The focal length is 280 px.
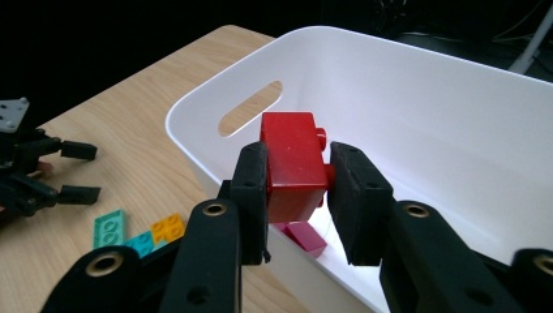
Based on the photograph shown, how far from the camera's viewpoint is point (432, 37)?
1.684m

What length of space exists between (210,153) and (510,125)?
23.4cm

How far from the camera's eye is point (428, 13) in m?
1.495

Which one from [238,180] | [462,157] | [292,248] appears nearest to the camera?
[238,180]

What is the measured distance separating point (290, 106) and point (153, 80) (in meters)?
0.340

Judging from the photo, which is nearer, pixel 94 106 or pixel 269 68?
pixel 269 68

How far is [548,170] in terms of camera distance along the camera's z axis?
196mm

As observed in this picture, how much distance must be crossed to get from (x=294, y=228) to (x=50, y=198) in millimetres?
266

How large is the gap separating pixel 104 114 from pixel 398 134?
0.459 meters

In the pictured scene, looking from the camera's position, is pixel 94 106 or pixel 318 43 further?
pixel 94 106

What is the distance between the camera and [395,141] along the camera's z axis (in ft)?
0.932

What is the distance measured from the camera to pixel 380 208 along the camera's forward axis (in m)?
0.075

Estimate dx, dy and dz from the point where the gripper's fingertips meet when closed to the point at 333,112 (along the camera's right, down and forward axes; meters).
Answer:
(0.056, -0.055, 0.206)

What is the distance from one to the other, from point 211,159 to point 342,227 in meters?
0.190

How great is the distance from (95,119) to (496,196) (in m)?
0.549

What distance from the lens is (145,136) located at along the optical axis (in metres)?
0.425

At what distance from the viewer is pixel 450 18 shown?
1412 mm

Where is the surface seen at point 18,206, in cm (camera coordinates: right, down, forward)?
(-26.5, 5.2, 29.0)

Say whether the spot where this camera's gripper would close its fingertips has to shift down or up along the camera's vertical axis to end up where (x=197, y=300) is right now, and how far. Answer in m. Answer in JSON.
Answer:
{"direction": "down", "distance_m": 0.019}

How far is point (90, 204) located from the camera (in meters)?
0.344

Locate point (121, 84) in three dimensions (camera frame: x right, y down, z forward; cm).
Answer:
(-29.4, -13.8, 53.9)

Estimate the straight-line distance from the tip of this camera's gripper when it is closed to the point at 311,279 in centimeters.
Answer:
6.7

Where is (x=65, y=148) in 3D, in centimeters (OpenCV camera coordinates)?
(-27.9, -1.1, 37.4)

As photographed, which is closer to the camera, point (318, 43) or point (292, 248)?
point (292, 248)

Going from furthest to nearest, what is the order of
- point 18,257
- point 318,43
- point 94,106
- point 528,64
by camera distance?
point 528,64 → point 94,106 → point 18,257 → point 318,43

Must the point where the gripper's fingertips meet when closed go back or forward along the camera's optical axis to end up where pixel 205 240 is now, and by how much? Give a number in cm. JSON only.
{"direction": "back", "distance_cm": 5.2}

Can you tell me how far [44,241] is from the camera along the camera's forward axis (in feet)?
1.057
